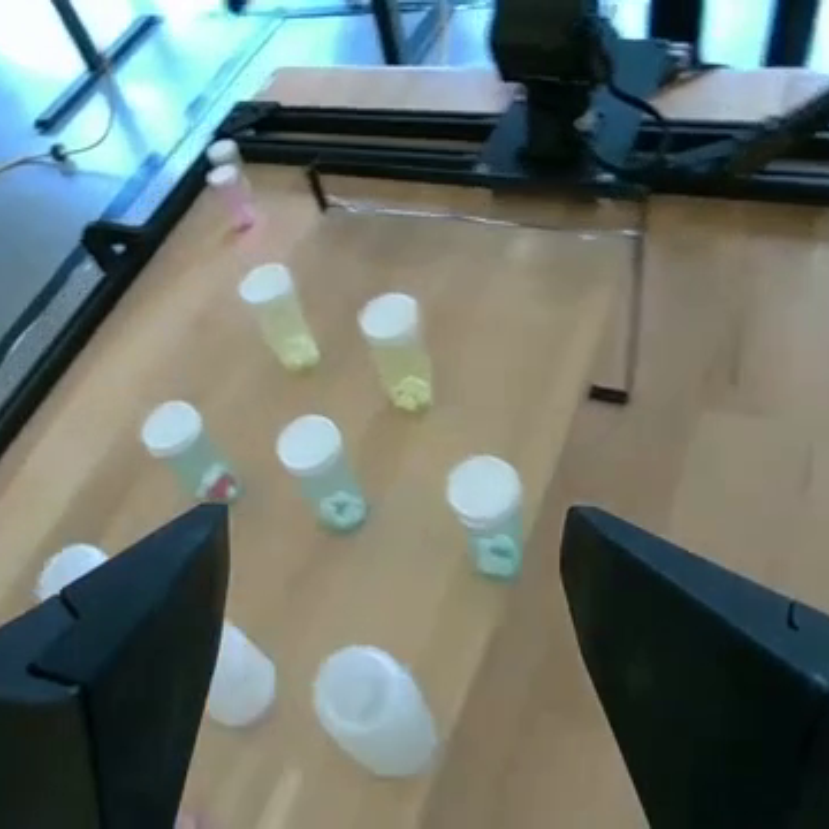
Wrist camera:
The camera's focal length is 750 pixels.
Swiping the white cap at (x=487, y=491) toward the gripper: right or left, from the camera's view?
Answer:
left
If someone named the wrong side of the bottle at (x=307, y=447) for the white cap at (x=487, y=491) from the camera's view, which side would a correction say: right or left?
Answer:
right
